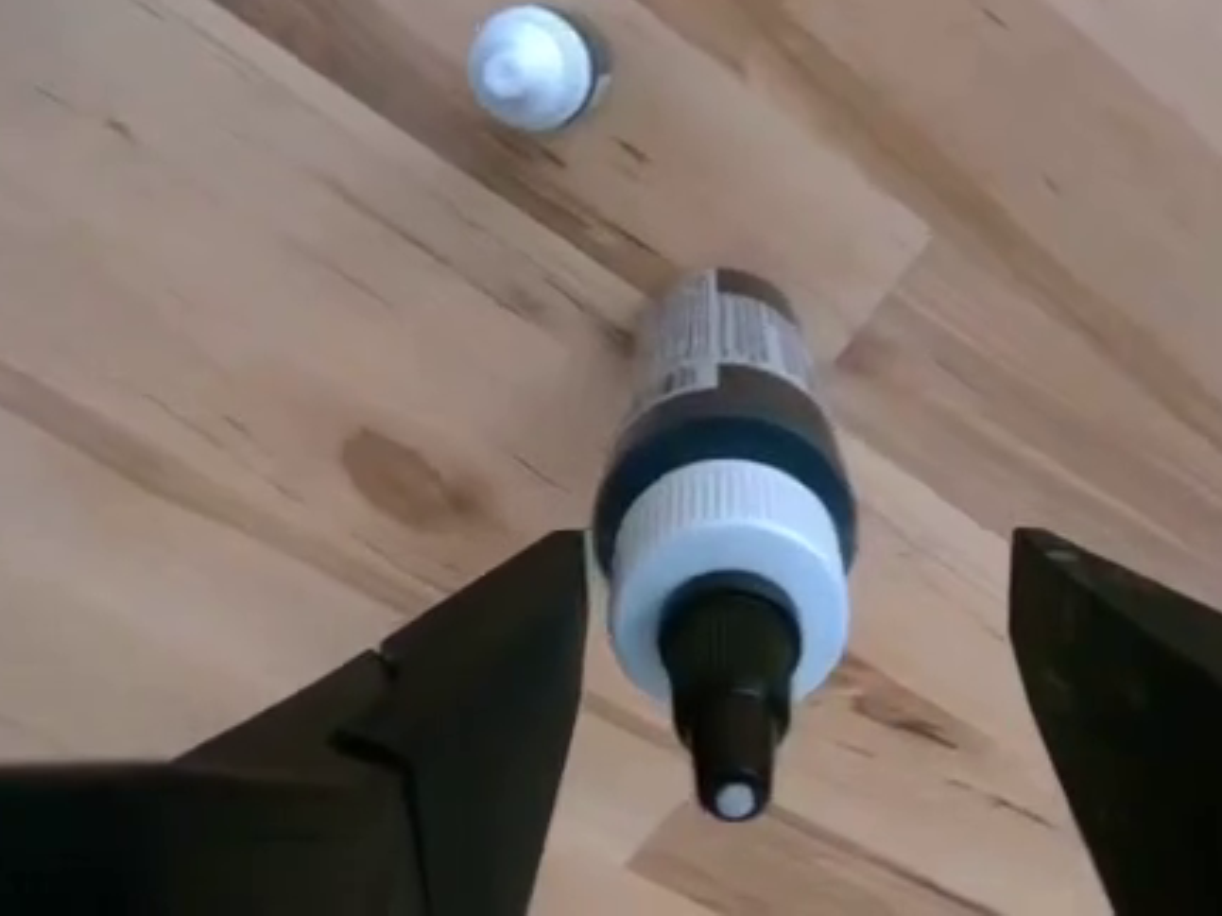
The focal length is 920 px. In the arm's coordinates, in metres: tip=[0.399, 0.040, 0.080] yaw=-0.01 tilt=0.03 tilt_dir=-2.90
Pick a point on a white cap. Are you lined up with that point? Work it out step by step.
White cap: at (531, 69)
Going straight down, the gripper lands at: (810, 561)
Offset right in the image ~ -0.039 m
Offset up in the image ~ 0.055 m
Image right, in the arm's axes = (cos(yaw), sin(yaw)) = (cos(-0.01), sin(-0.01)) = (1.000, -0.010)
Image up, in the arm's axes = (-sin(yaw), cos(yaw)) = (0.010, 1.000)
Move = offset right * image right + offset up * image up = -0.039 * (1.000, -0.010) + 0.055 * (0.010, 1.000) = (-0.038, 0.055) m
Target = tip + move = (0.399, 0.040) + (-0.038, 0.055) = (0.361, 0.095) m
Length of the move = sqrt((-0.038)**2 + 0.055**2) = 0.067 m
Lined up (within 0.02 m)? 0.067 >= 0.02, so no
